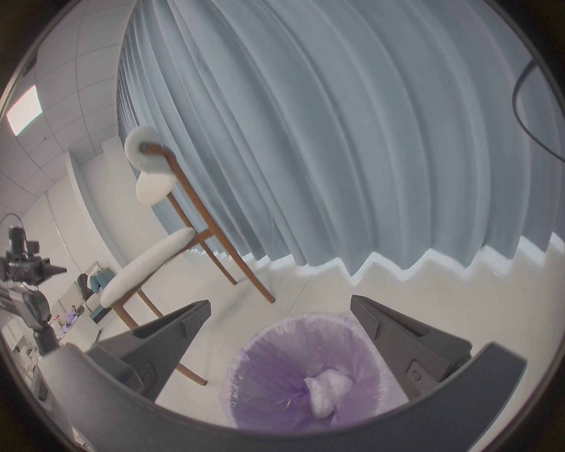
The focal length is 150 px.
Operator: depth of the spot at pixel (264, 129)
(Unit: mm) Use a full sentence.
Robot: The camera is separated from the spot at pixel (264, 129) by 432 millimetres.
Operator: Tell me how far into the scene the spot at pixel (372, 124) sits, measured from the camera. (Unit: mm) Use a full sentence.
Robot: The camera sees the spot at pixel (372, 124) at a depth of 272 millimetres.
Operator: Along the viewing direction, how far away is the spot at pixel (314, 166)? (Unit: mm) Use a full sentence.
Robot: The distance between the lens and the spot at pixel (314, 166) is 370 millimetres.
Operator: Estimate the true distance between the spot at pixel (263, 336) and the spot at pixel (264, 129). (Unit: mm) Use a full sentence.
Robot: The 3D distance between the spot at pixel (263, 336) and the spot at pixel (264, 129) comes to 537 millimetres.
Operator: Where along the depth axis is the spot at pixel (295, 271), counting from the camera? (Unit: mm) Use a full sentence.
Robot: The distance between the lens and the spot at pixel (295, 271) is 694 millimetres.
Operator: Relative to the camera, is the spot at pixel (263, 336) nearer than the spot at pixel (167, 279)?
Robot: yes
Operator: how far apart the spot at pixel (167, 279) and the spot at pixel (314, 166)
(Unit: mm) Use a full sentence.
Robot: The 3D distance between the spot at pixel (167, 279) and the spot at pixel (314, 166) comes to 1959 millimetres.
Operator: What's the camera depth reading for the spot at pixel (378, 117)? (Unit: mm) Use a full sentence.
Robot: In this image, the depth of the spot at pixel (378, 117) is roughly 245 millimetres.
